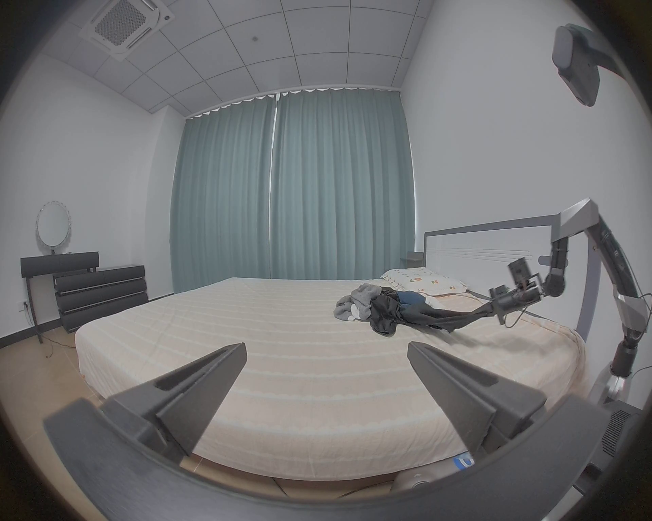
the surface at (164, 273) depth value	2.00 m
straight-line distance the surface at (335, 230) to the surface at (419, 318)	1.49 m
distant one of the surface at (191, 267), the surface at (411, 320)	the surface at (191, 267)
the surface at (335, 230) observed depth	1.94 m
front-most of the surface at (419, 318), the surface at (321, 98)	the surface at (419, 318)
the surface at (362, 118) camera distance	1.82 m
